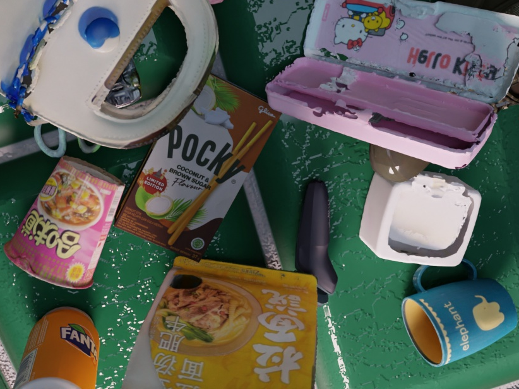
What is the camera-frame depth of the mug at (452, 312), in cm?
67.1
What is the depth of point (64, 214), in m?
0.538
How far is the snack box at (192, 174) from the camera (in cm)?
61.0
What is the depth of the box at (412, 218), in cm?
63.1
